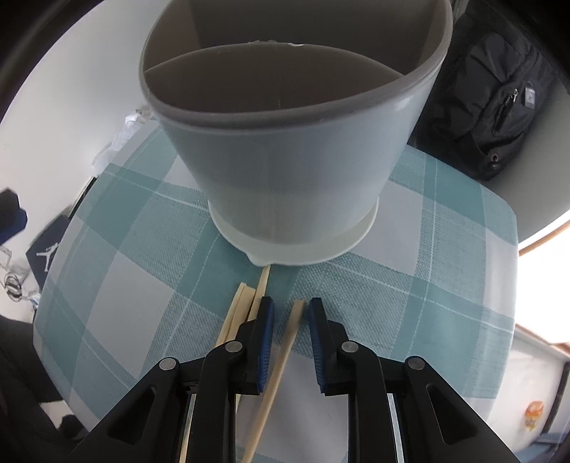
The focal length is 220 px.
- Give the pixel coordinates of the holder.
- (292, 150)
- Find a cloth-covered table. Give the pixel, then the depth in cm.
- (463, 285), 12.5 centimetres
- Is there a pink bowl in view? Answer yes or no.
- no
